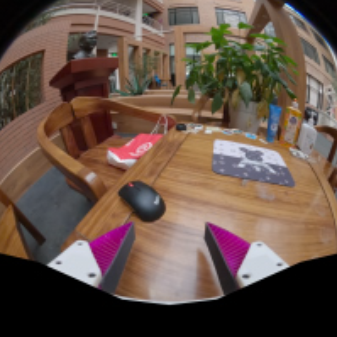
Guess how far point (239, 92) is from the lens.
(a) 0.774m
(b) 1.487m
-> (a) 0.774m
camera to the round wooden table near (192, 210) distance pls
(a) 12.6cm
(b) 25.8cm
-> (b) 25.8cm
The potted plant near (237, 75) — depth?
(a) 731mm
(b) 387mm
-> (a) 731mm
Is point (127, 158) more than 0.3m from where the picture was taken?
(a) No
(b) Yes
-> (b) Yes
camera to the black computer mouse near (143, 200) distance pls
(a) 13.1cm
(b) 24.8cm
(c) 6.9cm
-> (b) 24.8cm
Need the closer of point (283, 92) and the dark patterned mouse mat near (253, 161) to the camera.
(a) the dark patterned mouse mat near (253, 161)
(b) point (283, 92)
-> (a) the dark patterned mouse mat near (253, 161)
